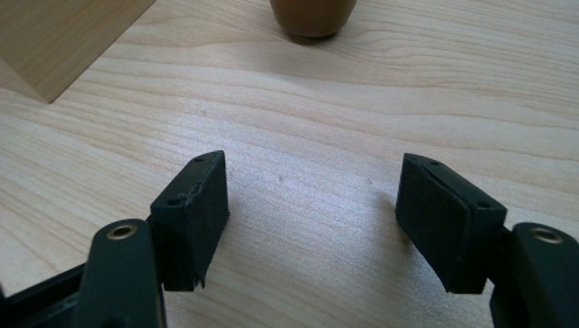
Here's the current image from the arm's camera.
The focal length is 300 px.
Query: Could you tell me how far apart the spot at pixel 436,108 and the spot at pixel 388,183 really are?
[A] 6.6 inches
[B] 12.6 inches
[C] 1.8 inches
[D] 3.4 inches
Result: [C]
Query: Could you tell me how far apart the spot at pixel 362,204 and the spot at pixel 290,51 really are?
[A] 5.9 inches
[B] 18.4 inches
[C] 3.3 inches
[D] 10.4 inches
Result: [C]
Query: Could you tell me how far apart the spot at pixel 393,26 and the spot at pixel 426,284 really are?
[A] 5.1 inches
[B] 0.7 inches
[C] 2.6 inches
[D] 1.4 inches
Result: [A]
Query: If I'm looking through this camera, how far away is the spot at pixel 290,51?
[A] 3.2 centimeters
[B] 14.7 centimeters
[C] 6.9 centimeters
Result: [B]
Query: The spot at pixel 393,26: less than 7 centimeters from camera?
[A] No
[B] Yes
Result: [A]
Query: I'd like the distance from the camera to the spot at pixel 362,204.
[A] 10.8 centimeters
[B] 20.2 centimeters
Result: [A]
